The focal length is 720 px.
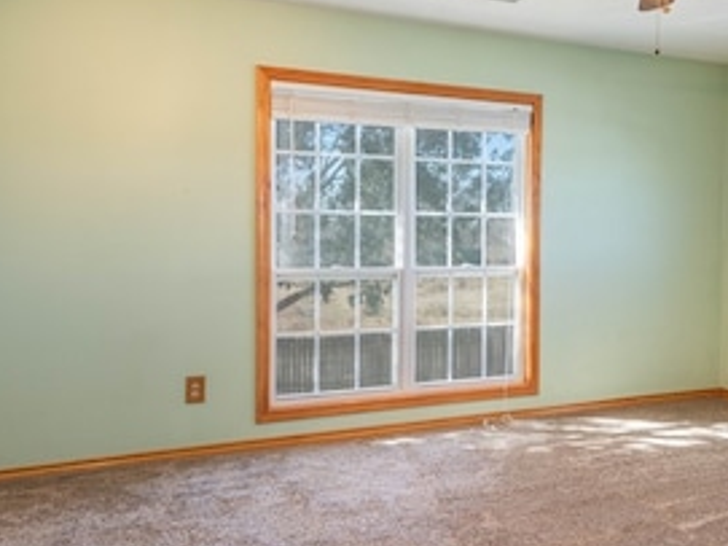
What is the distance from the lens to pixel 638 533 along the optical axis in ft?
8.70

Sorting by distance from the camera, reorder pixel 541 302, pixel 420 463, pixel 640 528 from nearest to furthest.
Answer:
pixel 640 528
pixel 420 463
pixel 541 302

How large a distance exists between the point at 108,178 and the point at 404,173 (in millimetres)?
1527

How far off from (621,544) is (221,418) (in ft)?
7.12

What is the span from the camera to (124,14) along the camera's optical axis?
3.72m

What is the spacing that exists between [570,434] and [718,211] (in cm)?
204

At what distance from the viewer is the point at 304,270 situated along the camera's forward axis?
13.5 ft

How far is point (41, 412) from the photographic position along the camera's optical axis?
12.2ft

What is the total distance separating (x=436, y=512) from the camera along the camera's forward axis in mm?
2985

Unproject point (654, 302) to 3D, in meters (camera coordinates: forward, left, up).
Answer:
(4.65, -1.99, -0.20)

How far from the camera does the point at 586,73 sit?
445 cm

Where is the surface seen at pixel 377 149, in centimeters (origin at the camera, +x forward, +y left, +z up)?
(418, -11, 71)

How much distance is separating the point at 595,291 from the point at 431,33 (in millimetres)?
1921

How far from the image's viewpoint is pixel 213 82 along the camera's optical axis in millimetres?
3852

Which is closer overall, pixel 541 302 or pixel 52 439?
pixel 52 439

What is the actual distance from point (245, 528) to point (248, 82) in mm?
2196

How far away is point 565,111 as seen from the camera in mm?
4419

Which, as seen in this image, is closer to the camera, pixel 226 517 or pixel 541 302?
pixel 226 517

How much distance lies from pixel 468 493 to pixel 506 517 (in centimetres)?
31

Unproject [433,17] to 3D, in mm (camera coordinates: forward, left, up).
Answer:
(4015, -417, 1437)

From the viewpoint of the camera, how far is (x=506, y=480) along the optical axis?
3.31m

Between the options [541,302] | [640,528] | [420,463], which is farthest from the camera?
[541,302]

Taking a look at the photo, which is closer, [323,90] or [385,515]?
[385,515]
